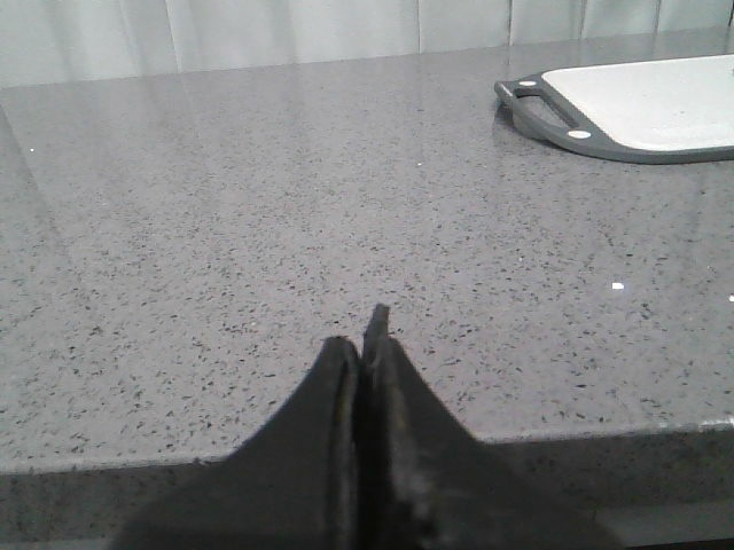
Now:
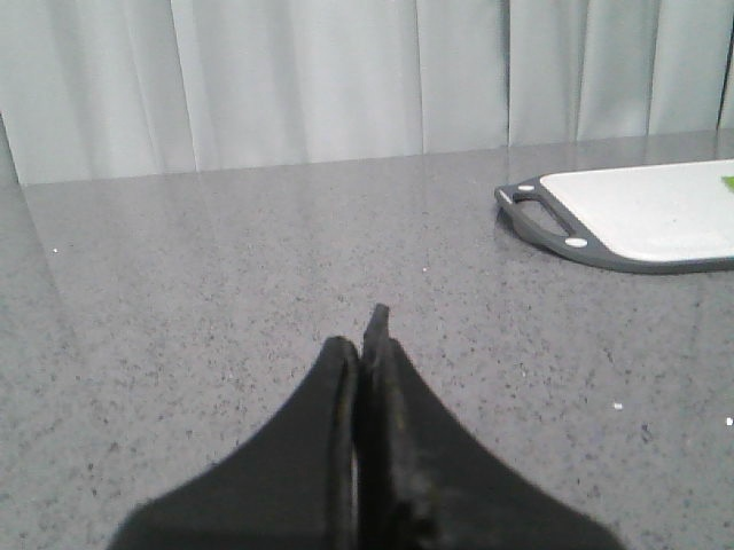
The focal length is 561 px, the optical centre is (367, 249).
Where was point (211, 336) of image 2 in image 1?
[196, 228]
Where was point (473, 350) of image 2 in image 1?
[468, 238]
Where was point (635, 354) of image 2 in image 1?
[637, 238]
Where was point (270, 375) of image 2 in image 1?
[257, 263]
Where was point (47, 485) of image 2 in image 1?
[28, 367]
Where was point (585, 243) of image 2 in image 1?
[588, 135]
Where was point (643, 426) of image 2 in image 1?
[643, 304]
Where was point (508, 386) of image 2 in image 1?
[504, 270]
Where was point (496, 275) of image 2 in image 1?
[493, 168]
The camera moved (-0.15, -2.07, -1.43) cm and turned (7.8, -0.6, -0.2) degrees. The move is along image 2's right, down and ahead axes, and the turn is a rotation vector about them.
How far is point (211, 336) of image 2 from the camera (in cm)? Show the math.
Match in image 1: (196, 228)
Lens distortion: small
With the camera's turn undone = (196, 228) rotated by (-7.8, 0.6, 0.2) degrees = (202, 304)
Disparity in y = 304 - 336 = -32 px
Pixels from centre = 304 - 249 = 55 px
Depth = (focal length · move down - pixels from centre · move ahead) / disparity = (561 · (-2.07) - 55 · (-1.43)) / (-32) = (-1161.27 - (-78.65)) / (-32) = -1082.62 / (-32) = 33.8 cm
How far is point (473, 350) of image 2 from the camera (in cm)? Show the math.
Match in image 1: (468, 238)
Lens distortion: small
With the camera's turn undone = (468, 238) rotated by (-7.8, 0.6, 0.2) degrees = (475, 315)
Disparity in y = 315 - 350 = -35 px
Pixels from centre = 315 - 249 = 66 px
Depth = (focal length · move down - pixels from centre · move ahead) / disparity = (561 · (-2.07) - 66 · (-1.43)) / (-35) = (-1161.27 - (-94.38)) / (-35) = -1066.89 / (-35) = 30.5 cm
